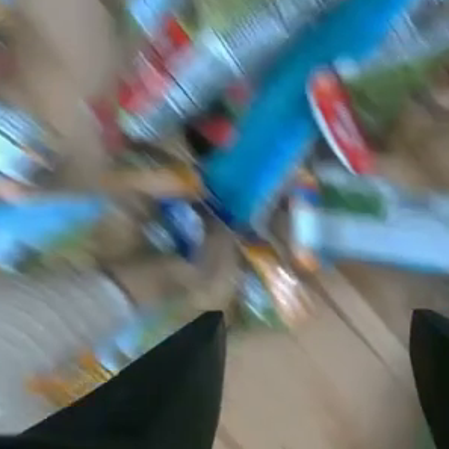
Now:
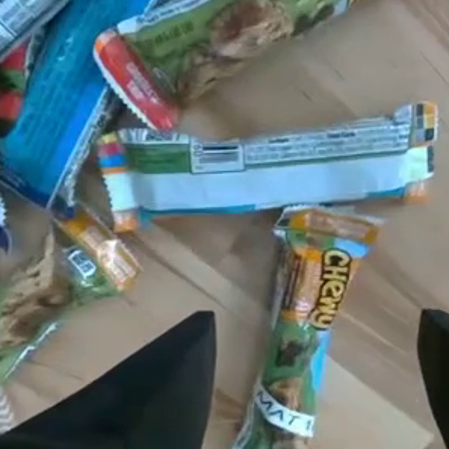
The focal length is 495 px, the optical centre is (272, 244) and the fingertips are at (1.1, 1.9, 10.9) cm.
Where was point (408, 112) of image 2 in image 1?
out of view
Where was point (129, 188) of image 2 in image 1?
[316, 227]
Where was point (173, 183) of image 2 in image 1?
[360, 229]
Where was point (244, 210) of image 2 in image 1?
[431, 272]
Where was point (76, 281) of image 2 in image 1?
[245, 305]
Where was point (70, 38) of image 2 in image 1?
[291, 76]
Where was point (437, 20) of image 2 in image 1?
out of view
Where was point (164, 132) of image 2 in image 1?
[360, 176]
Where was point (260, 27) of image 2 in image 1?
out of view
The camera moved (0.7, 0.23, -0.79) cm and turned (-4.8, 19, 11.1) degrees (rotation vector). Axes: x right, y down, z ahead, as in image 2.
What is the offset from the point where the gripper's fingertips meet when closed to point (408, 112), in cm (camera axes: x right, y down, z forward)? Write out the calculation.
In image 1: out of view, so can't triangulate
Estimated depth ~ 19.4 cm
Right of the camera = (x - centre x) * depth / focal length = (408 - 272) * 19.4 / 495 = 5.3 cm
Down from the camera = (y - centre y) * depth / focal length = (112 - 244) * 19.4 / 495 = -5.2 cm
Offset = (right, down, depth) - fingertips = (5.3, -5.2, 19.4) - (1.1, 1.9, 10.9) = (4.2, -7.1, 8.5) cm
Between the fingers? no
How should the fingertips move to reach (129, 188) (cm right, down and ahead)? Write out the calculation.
In image 1: (316, 227)
Lens distortion: small, but the parallax is too slight for a reliable depth
Estimated depth ~ 18.6 cm
Right of the camera = (x - centre x) * depth / focal length = (129 - 272) * 18.6 / 495 = -5.4 cm
Down from the camera = (y - centre y) * depth / focal length = (188 - 244) * 18.6 / 495 = -2.1 cm
Offset = (right, down, depth) - fingertips = (-5.4, -2.1, 18.6) - (1.1, 1.9, 10.9) = (-6.5, -4.0, 7.7) cm
Between the fingers? no
